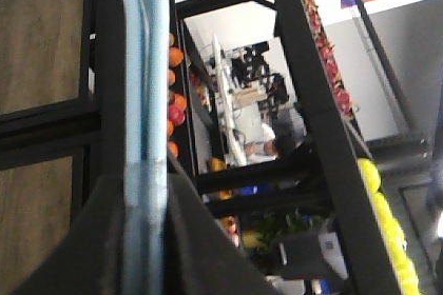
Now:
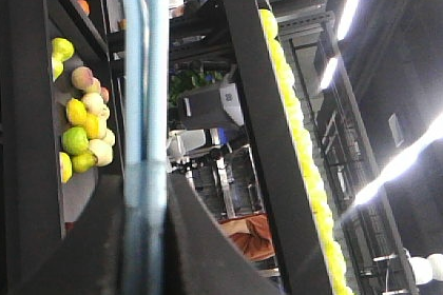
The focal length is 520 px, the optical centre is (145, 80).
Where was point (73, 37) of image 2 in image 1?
hidden
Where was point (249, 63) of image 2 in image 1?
[349, 218]
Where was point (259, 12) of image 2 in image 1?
[358, 161]
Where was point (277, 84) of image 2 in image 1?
[383, 239]
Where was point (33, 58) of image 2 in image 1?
hidden
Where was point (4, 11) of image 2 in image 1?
[97, 155]
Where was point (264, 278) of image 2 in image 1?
on the gripper
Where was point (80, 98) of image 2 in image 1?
hidden
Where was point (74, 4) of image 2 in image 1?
hidden
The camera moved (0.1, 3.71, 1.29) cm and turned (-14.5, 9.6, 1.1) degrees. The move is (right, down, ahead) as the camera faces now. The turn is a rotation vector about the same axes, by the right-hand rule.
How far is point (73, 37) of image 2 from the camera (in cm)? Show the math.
Match in image 1: hidden, so can't triangulate
Depth by eye ≈ 183.0 cm
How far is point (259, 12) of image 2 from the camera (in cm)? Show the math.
Match in image 1: (358, 161)
Lens distortion: small
Corrected for the turn = (358, 161) rotated by (14.5, -9.6, -1.1) degrees = (261, 24)
Shift in y = 24 - 12 = 12 px
Pixels from centre = 24 - 80 = -56 px
Depth = (focal length · move down - pixels from centre · move ahead) / shift = (520 · 3.71 - (-56) · 1.29) / 12 = (1929.2 - (-72.24)) / 12 = 2001.44 / 12 = 166.8 cm
